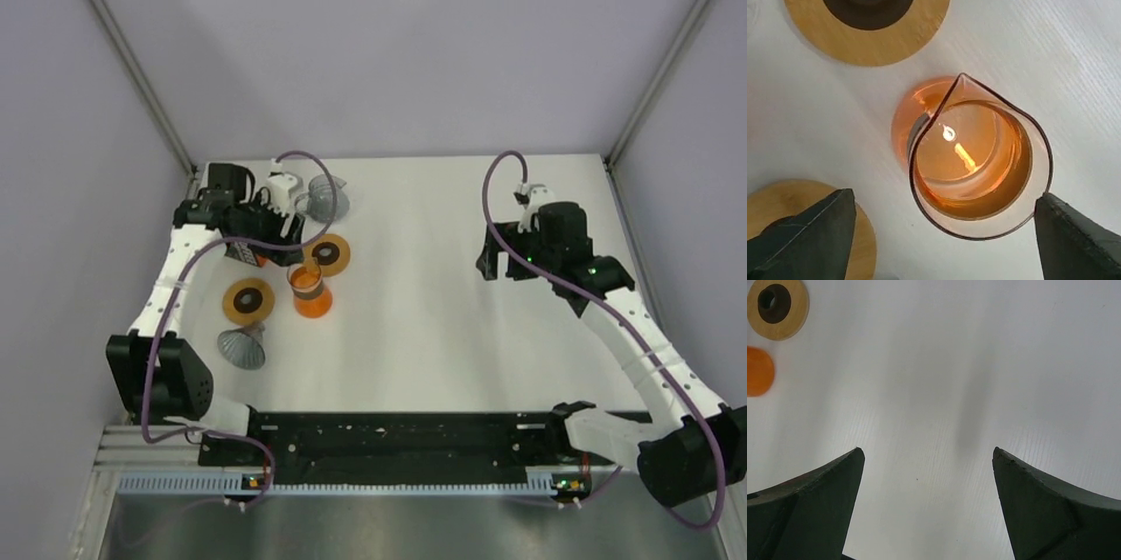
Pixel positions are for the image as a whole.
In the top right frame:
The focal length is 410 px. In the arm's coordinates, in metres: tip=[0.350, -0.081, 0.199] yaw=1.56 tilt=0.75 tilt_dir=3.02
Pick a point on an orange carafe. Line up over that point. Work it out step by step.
Orange carafe: pixel (971, 161)
Spot straight below the gripper: (923, 147)
Error right in the picture ≈ 0.039 m
Error up in the picture ≈ -0.012 m
Picture right, in the arm's axes = (cos(yaw), sin(yaw)) = (cos(1.56), sin(1.56)) = (0.011, 1.000)
Picture up, in the arm's axes = (-sin(yaw), cos(yaw)) = (-1.000, 0.011)
Move = error right * picture right + error up * picture up = 0.039 * (0.011, 1.000) + (-0.012) * (-1.000, 0.011) = (0.012, 0.039) m
Goal = tip + move = (0.350, -0.081) + (0.012, 0.039) = (0.362, -0.042) m
Distance to move = sqrt(0.012^2 + 0.039^2) = 0.041 m
Lined up before moving (within 0.02 m)? 0.041 >= 0.02, so no
